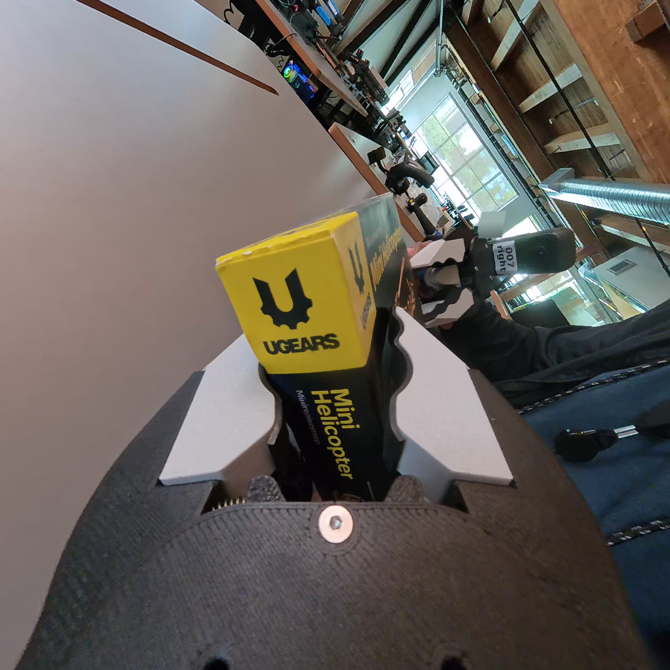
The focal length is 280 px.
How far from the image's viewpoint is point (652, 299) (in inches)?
173.79

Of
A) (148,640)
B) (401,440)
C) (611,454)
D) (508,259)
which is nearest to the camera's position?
(148,640)

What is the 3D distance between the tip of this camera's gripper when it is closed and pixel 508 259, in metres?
0.285

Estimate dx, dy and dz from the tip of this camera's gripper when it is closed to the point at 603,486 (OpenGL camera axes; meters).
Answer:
(0.235, -0.149, -0.094)

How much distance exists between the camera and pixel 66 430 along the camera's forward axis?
102 mm

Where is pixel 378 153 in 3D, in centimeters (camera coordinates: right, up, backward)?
(13.9, 58.6, -90.7)

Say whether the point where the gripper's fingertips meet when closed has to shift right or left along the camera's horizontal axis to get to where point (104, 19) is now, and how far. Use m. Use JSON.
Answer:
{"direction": "left", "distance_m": 0.212}

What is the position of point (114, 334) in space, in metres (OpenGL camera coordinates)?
(-0.101, 0.000, -0.129)

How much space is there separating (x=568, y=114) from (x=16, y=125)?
24.280 ft

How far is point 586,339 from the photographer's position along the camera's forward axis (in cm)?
39.3

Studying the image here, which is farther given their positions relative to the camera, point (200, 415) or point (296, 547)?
point (200, 415)

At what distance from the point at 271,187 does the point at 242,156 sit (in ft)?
0.140

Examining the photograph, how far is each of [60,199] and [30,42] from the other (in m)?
0.140

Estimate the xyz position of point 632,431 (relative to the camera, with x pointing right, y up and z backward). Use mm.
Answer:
(270, -88, -255)

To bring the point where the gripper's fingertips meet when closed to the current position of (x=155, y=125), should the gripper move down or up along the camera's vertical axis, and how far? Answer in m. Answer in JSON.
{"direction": "up", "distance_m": 0.155}

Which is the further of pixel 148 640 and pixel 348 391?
pixel 348 391

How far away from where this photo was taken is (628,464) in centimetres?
24.4

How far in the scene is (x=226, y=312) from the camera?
0.597ft

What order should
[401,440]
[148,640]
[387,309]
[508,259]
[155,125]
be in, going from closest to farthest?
[148,640] → [401,440] → [387,309] → [155,125] → [508,259]

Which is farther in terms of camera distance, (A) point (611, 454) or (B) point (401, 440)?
(A) point (611, 454)

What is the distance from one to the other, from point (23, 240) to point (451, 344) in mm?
476

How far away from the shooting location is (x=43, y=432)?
9.7 centimetres

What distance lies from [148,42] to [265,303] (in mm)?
410

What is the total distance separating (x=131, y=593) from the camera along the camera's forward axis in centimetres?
4.3

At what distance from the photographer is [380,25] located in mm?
4661

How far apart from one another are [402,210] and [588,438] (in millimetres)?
834

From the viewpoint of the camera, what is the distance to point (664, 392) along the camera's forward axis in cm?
26.8
